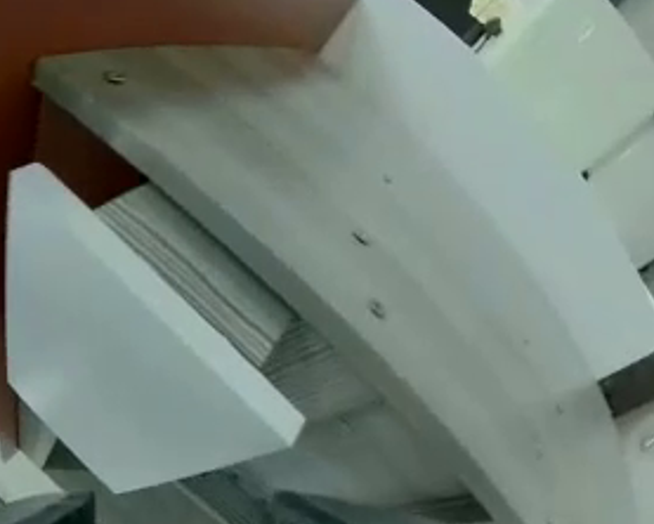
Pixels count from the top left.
- the spot at pixel (83,95) camera distance: 9.6 centimeters.
- distance from camera to the spot at pixel (197,69): 16.5 centimeters.
- sensor-to-spot at pixel (201,199) distance: 10.6 centimeters.
- the spot at pixel (343,215) camera range: 16.0 centimeters.
- camera depth of the spot at pixel (348,48): 42.8 centimeters.
- measured depth of the spot at pixel (161,90): 12.8 centimeters.
- depth at the spot at pixel (426,46): 42.0 centimeters.
